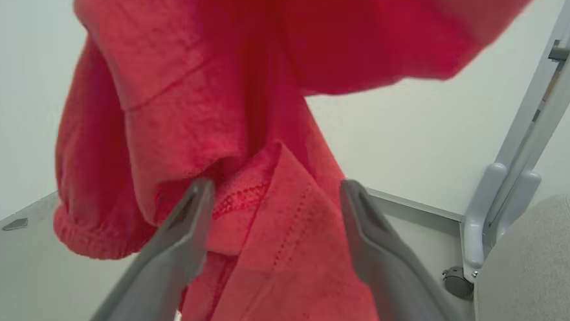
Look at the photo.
Question: Find the depth of pixel x=556, y=161.
Answer: approximately 68.6 cm

Question: Could you check which is nearer to the camera, pixel x=413, y=96 or pixel x=194, y=251?
Answer: pixel x=194, y=251

Question: Give me the depth of pixel x=378, y=152.
Answer: approximately 83.2 cm

Question: How far apart, point to point, are pixel x=506, y=217 and pixel x=378, y=152?
Answer: approximately 32.1 cm

